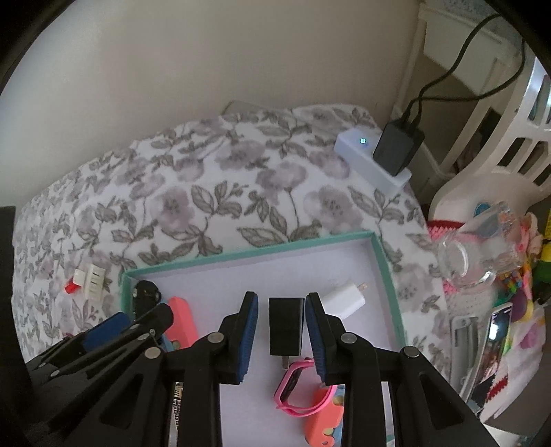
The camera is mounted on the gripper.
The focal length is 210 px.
From where the picture was taken, the white charger at (x=344, y=299) is about 6.7 inches away.
A grasp on the black charger at (x=286, y=327) requires a jaw opening of about 1.1 inches.
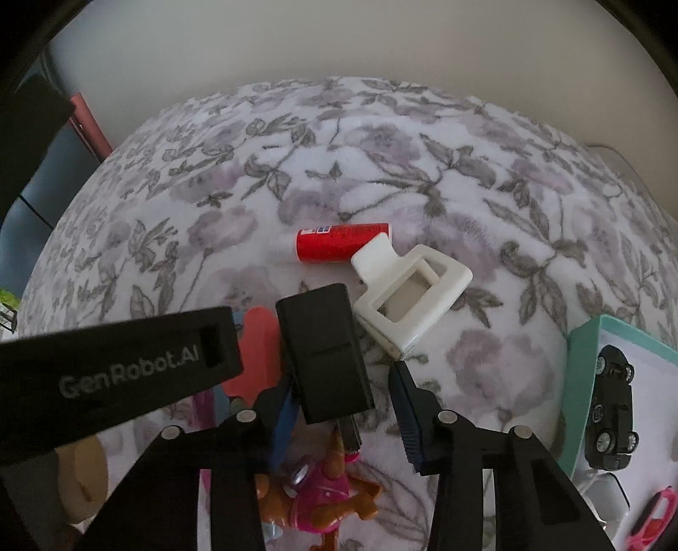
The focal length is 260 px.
From where the picture was taken, the red tube is about 5.4 inches away.
A grasp on the black charger block requires a jaw opening of about 1.2 inches.
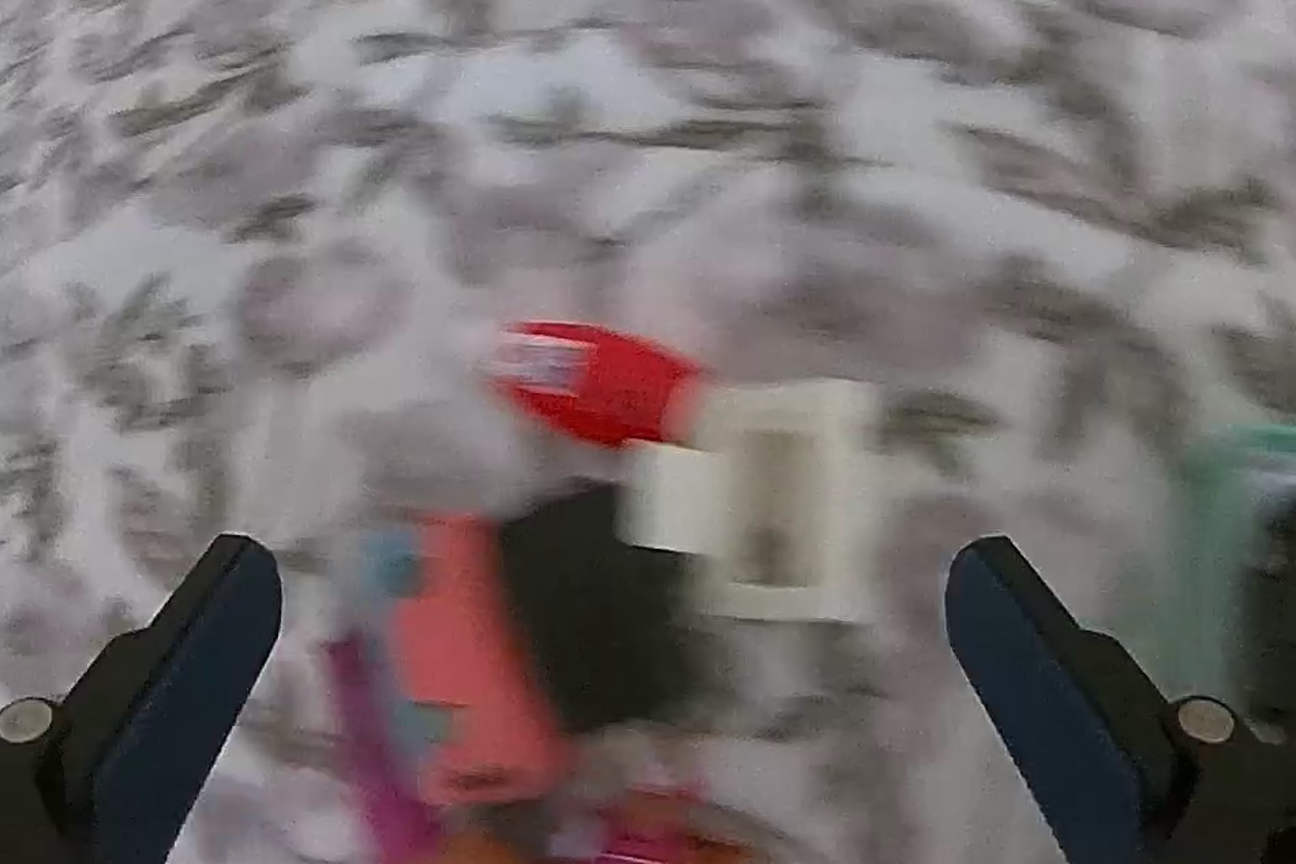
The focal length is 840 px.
From where the picture was taken, the flowery bedspread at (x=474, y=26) is about 11.0 inches away.
A grasp on the red tube requires a jaw opening of about 1.1 inches.
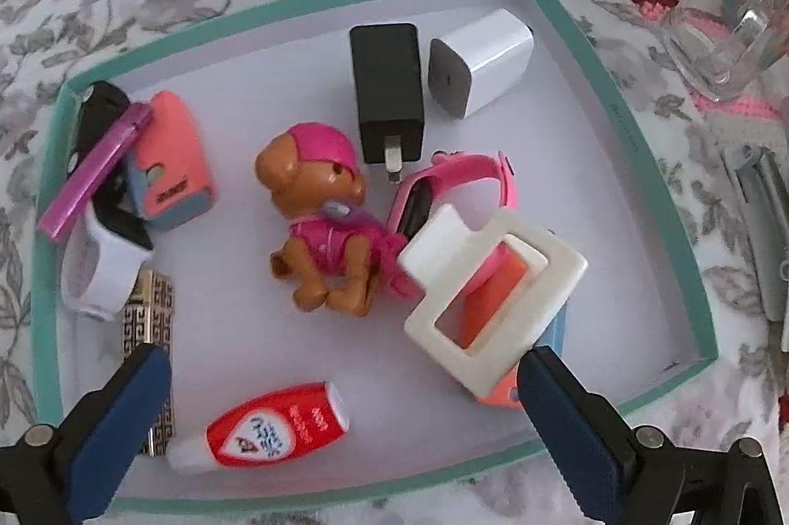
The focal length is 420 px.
From where the picture was taken, the glossy red-and-white tube is about 5.4 inches away.
A grasp on the boxy black charger requires a jaw opening of about 1.0 inches.
